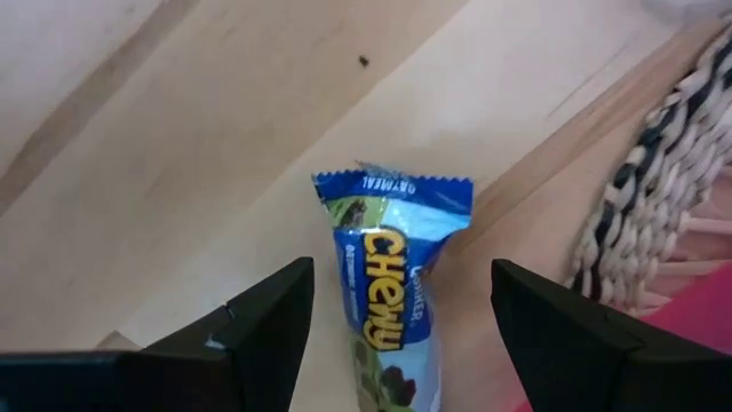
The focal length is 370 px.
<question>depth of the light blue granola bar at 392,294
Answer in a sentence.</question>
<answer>Looking through the camera, the light blue granola bar at 392,294 is about 9 cm away.</answer>
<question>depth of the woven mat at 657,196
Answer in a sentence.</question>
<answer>Looking through the camera, the woven mat at 657,196 is about 11 cm away.</answer>
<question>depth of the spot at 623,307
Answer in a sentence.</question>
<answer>Looking through the camera, the spot at 623,307 is about 12 cm away.</answer>
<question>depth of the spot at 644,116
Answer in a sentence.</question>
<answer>Looking through the camera, the spot at 644,116 is about 11 cm away.</answer>
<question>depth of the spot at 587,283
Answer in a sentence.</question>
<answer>Looking through the camera, the spot at 587,283 is about 12 cm away.</answer>
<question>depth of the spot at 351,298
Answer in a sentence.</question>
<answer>Looking through the camera, the spot at 351,298 is about 10 cm away.</answer>
